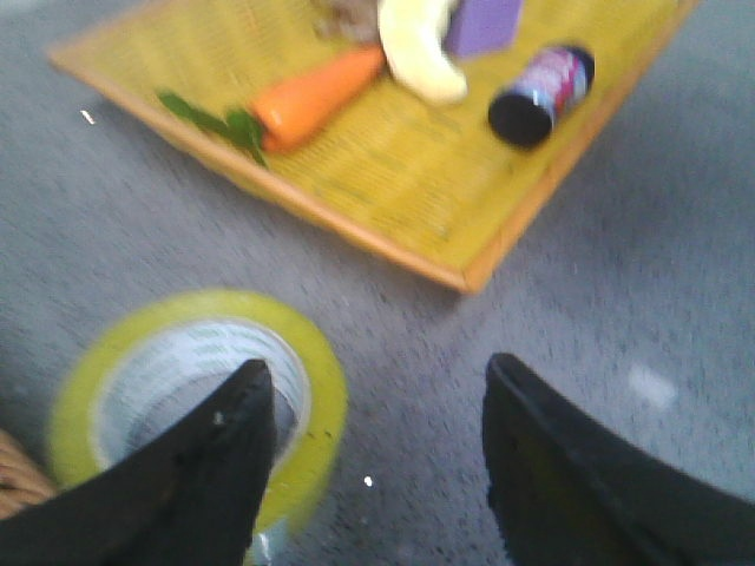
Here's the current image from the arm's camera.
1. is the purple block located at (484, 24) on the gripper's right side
yes
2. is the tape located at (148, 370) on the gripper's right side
no
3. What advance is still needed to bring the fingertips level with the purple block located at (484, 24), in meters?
around 0.397 meters
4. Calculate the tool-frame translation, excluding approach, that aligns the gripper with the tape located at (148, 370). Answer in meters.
left by 0.102 meters, then down by 0.069 meters
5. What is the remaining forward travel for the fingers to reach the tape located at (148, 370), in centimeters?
around 13.5 centimeters
